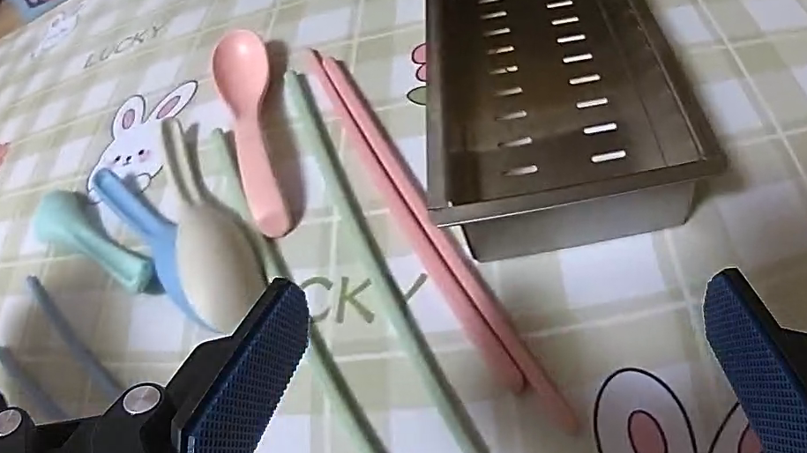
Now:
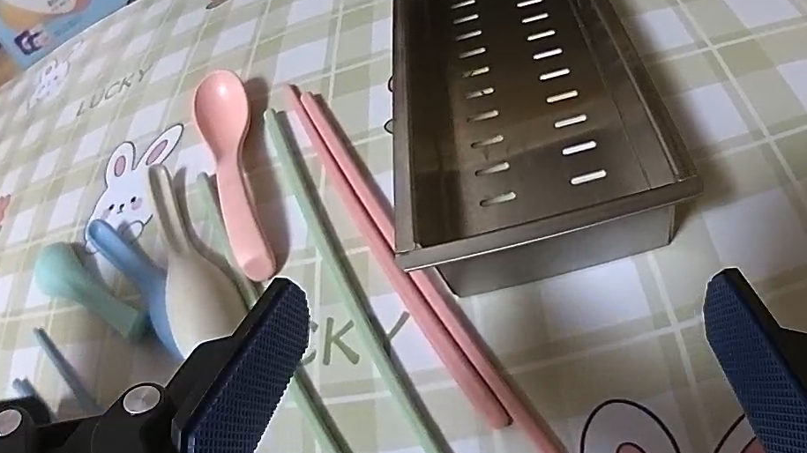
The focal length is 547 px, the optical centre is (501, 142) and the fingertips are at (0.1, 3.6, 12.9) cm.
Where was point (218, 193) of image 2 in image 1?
[235, 148]
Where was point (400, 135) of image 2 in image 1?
[433, 97]
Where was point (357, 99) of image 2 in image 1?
[380, 67]
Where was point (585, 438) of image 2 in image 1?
[598, 404]
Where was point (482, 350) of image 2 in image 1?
[500, 313]
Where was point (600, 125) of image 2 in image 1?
[621, 109]
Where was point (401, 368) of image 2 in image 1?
[417, 328]
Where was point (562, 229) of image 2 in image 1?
[586, 197]
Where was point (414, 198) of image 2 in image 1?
[443, 158]
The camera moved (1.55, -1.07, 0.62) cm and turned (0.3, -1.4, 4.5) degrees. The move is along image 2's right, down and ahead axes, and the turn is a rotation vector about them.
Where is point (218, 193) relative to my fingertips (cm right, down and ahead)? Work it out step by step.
In image 1: (235, 148)
Lens distortion: too large to triangulate
Estimated depth ≈ 26.2 cm
Right of the camera ≈ -15.1 cm
Down from the camera ≈ 2.7 cm
From the fingertips = (right, down, depth) - fingertips = (-15.1, 2.7, 26.2) - (0.1, 3.6, 12.9) = (-15.2, -0.9, 13.3) cm
Would the fingertips close on that exact spot? no
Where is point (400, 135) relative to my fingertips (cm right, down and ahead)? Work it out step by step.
In image 1: (433, 97)
Lens distortion: small
Corrected for the turn = (433, 97) rotated by (-0.3, 1.4, -4.5) degrees = (443, 105)
Disparity in x = 443 - 400 = 43 px
Pixels from centre = 443 - 501 = -58 px
Depth = (focal length · move right - pixels from centre · move ahead) / disparity = (547 · 1.55 - (-58) · 0.62) / 43 = (847.85 - (-35.96)) / 43 = 883.81 / 43 = 20.6 cm
Right of the camera = (x - centre x) · depth / focal length = (400 - 501) · 20.6 / 547 = -3.8 cm
Down from the camera = (y - centre y) · depth / focal length = (135 - 142) · 20.6 / 547 = -0.3 cm
From the fingertips = (right, down, depth) - fingertips = (-3.8, -0.3, 20.6) - (0.1, 3.6, 12.9) = (-3.9, -3.9, 7.7) cm
Would the fingertips close on that exact spot? no
